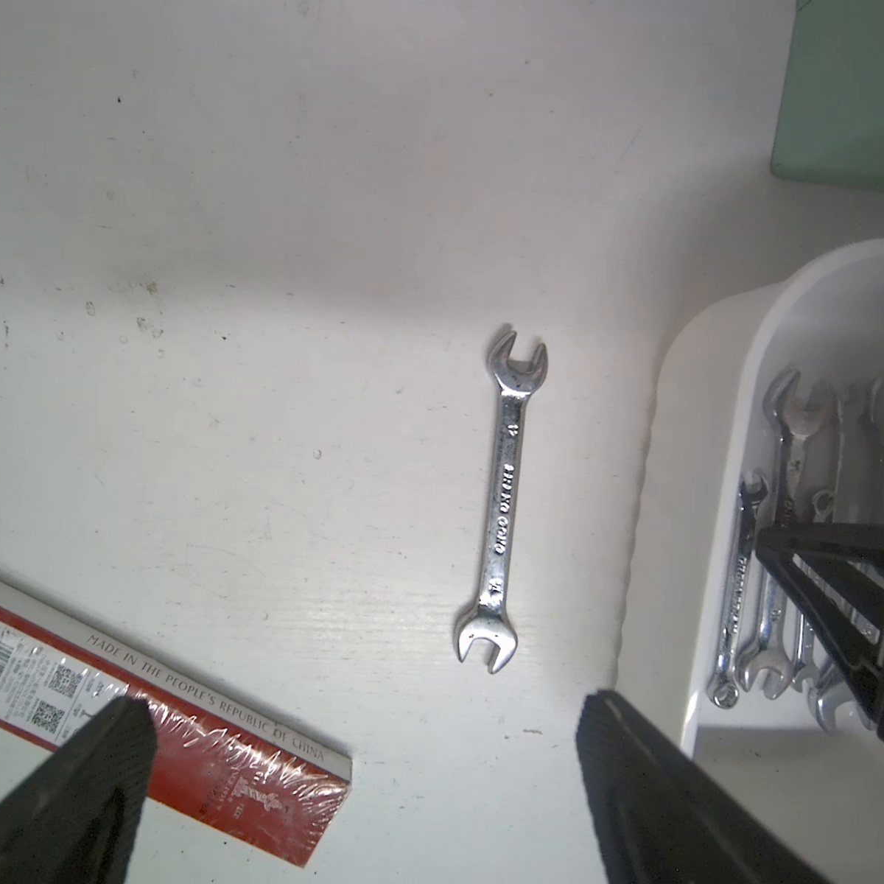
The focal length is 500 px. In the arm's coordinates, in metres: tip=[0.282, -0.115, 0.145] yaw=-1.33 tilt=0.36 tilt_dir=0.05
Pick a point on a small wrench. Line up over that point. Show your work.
Small wrench: pixel (798, 418)
Where the gripper would land: (351, 516)
Offset right in the picture ≈ 0.213 m
Offset up in the picture ≈ 0.042 m
Picture right, in the arm's axes = (cos(yaw), sin(yaw)) = (cos(-1.33), sin(-1.33)) = (0.238, -0.971)
Picture up, in the arm's axes = (-sin(yaw), cos(yaw)) = (0.971, 0.238)
Move = offset right * picture right + offset up * picture up = 0.213 * (0.238, -0.971) + 0.042 * (0.971, 0.238) = (0.091, -0.197) m
Target = tip + move = (0.282, -0.115) + (0.091, -0.197) = (0.373, -0.312) m
Distance to move = sqrt(0.091^2 + (-0.197)^2) = 0.217 m
Lined up to begin with (within 0.02 m)? 0.217 >= 0.02, so no
